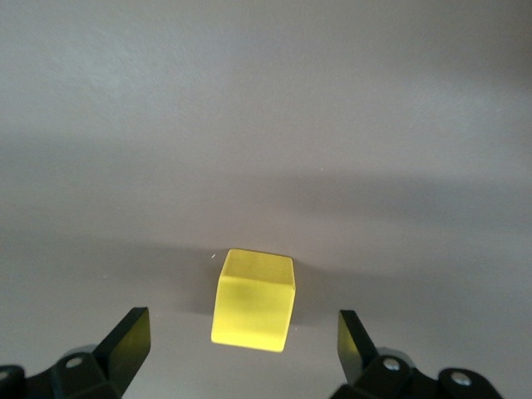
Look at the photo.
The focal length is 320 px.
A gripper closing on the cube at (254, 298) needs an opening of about 51 millimeters.
